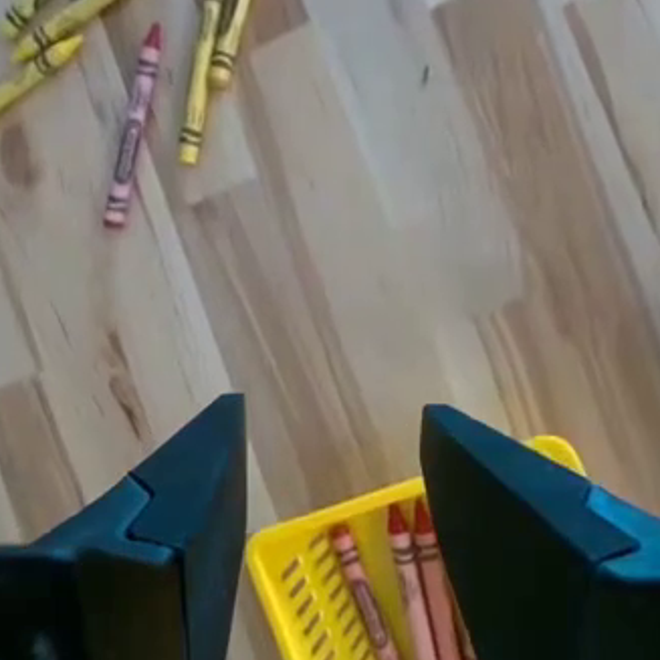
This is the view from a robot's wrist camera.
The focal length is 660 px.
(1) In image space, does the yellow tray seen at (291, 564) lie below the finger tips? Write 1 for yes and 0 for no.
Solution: 1
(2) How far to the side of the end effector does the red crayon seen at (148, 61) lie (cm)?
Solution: left: 7.3
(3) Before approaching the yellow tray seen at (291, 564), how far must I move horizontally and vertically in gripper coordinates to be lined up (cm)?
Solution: left: 1.0; down: 11.3
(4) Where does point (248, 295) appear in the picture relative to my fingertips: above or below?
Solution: above
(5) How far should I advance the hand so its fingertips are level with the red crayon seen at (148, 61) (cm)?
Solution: 21.3
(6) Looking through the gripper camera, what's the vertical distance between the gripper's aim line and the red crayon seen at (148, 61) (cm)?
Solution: up: 5.9
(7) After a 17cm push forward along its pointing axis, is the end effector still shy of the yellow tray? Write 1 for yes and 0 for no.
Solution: 0
